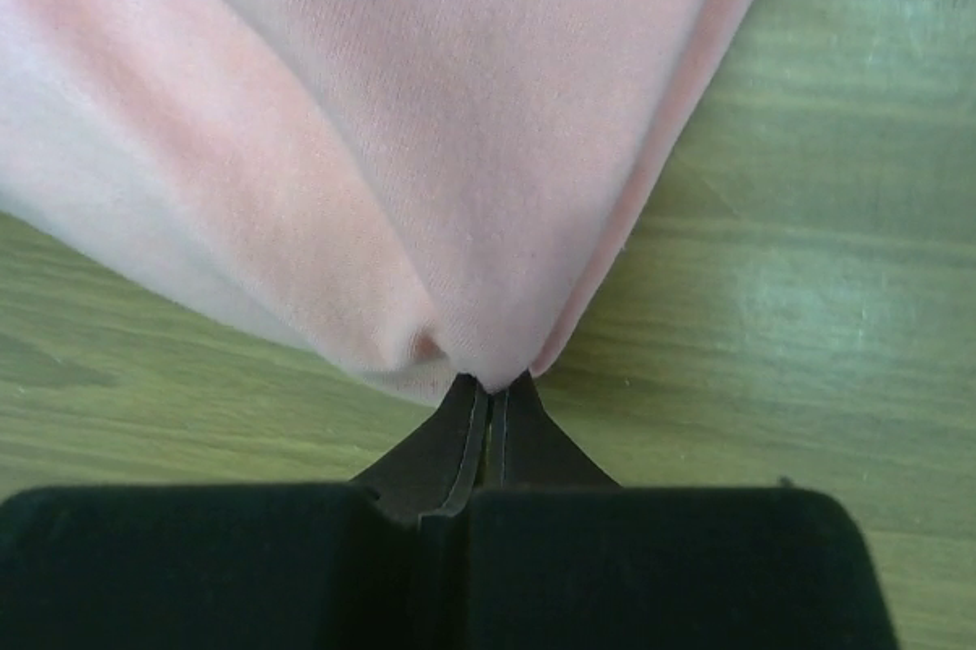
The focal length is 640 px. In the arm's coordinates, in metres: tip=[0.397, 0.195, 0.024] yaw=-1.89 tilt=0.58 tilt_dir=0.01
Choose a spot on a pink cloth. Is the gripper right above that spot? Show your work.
Pink cloth: pixel (368, 128)
Where the gripper would land: (501, 366)
Gap right in the picture ≈ -0.027 m
Gap up in the picture ≈ 0.055 m
Picture right, in the arm's axes = (cos(yaw), sin(yaw)) = (cos(-1.89), sin(-1.89)) = (-0.314, -0.949)
Picture up, in the arm's axes = (-sin(yaw), cos(yaw)) = (0.949, -0.314)
Move = gap right × picture right + gap up × picture up = -0.027 × (-0.314, -0.949) + 0.055 × (0.949, -0.314) = (0.061, 0.008) m
Target = tip + move = (0.397, 0.195) + (0.061, 0.008) = (0.458, 0.203) m
Distance to move = √(0.061² + 0.008²) = 0.062 m
Lined up (within 0.02 m)? 0.062 ≥ 0.02, so no
